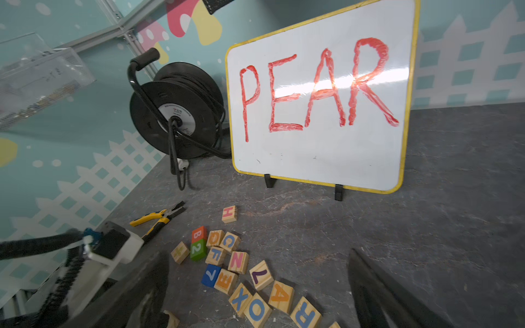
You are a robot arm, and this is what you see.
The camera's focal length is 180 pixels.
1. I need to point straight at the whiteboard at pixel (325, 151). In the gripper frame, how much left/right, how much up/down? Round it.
The in-plane displacement from the gripper axis to the whiteboard at pixel (325, 151) amounts to 13 cm to the right and 6 cm down.
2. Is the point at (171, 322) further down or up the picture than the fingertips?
The point at (171, 322) is further down in the picture.
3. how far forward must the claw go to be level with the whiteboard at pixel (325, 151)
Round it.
Looks like 26 cm.
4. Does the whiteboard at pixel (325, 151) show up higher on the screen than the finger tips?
Yes.
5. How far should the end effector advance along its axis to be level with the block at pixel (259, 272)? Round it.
I'd say 13 cm.
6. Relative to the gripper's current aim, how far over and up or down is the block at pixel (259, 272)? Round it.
Approximately 0 cm to the right and 20 cm down.
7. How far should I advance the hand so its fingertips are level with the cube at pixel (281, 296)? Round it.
9 cm along the approach axis.
